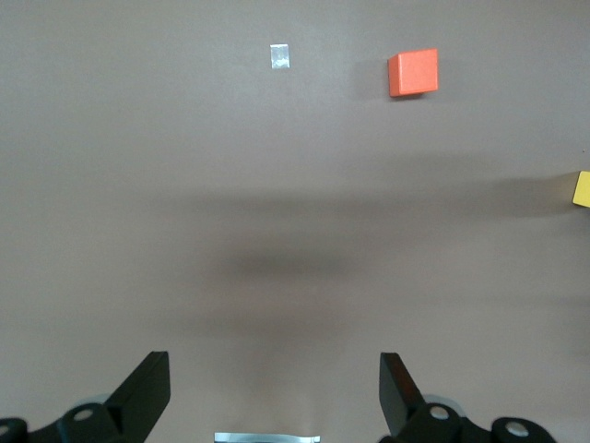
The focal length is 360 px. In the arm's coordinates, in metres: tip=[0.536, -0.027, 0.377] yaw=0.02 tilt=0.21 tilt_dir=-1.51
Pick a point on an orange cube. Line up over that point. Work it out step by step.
Orange cube: at (412, 68)
Spot straight below the gripper: (287, 190)
Offset right in the image ≈ 0.161 m
Offset up in the image ≈ 0.160 m
Image right, in the arm's axes = (cos(yaw), sin(yaw)) = (cos(0.02), sin(0.02)) = (1.000, 0.020)
Image up, in the arm's axes = (-sin(yaw), cos(yaw)) = (-0.020, 1.000)
Move = offset right * image right + offset up * image up = 0.161 * (1.000, 0.020) + 0.160 * (-0.020, 1.000) = (0.158, 0.163) m
Target = tip + move = (0.536, -0.027) + (0.158, 0.163) = (0.694, 0.136) m
Length of the move = sqrt(0.158^2 + 0.163^2) = 0.227 m
Lined up before moving (within 0.02 m)? 0.227 >= 0.02, so no
